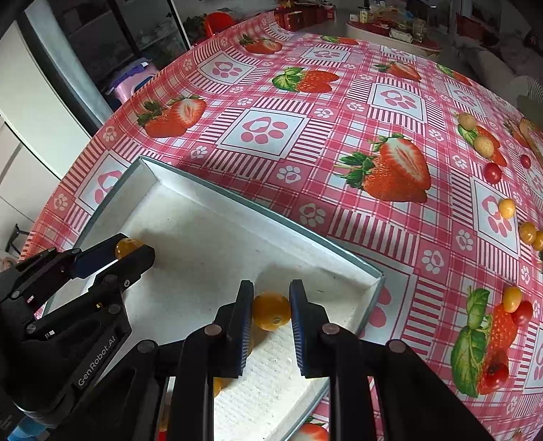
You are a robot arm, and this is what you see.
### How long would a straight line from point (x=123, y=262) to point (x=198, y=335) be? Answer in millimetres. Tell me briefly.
Between point (x=123, y=262) and point (x=198, y=335), the distance is 91 mm.

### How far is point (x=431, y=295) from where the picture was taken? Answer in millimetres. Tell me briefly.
The z-distance from the camera to point (x=431, y=295) is 115 mm.

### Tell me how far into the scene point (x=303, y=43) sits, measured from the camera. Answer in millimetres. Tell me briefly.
The z-distance from the camera to point (x=303, y=43) is 337 mm.

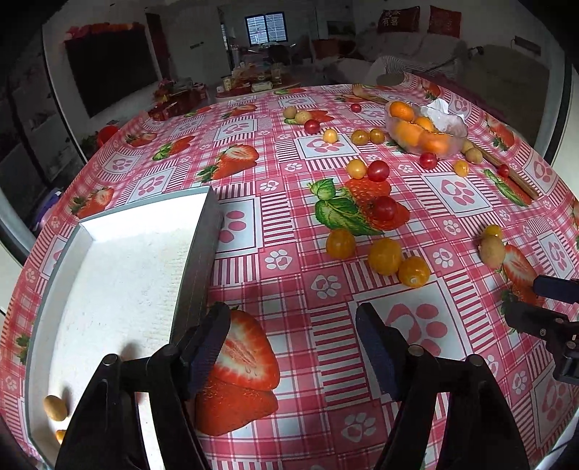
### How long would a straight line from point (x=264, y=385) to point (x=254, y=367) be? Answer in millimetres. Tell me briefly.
Between point (x=264, y=385) and point (x=254, y=367), the distance is 13 mm.

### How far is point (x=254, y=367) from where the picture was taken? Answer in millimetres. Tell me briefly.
The z-distance from the camera to point (x=254, y=367) is 119 mm.

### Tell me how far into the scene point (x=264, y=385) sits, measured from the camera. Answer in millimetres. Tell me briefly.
The z-distance from the camera to point (x=264, y=385) is 111 mm.

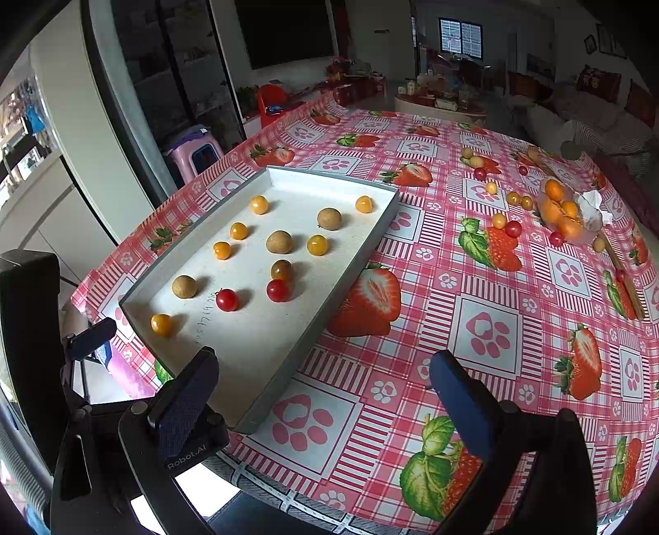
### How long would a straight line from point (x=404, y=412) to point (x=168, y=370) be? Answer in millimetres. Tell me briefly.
Between point (x=404, y=412) and point (x=168, y=370), the distance is 189 mm.

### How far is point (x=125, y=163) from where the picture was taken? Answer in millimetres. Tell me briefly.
The z-distance from the camera to point (x=125, y=163) is 849 mm.

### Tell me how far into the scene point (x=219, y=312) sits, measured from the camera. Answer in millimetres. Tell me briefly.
The z-distance from the camera to point (x=219, y=312) is 235 mm.

